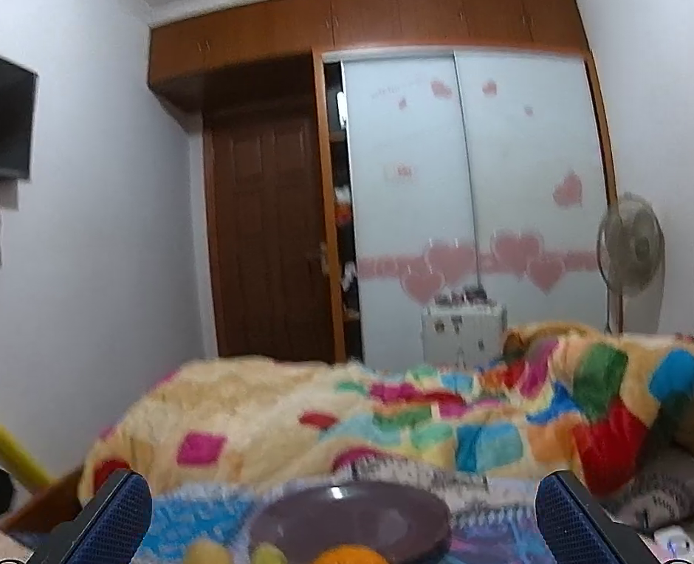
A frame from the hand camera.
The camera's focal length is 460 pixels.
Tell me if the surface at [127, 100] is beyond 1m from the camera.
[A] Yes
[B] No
A

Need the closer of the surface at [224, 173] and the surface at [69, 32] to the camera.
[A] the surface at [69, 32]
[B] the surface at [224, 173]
A

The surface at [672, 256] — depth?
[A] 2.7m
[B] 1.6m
B

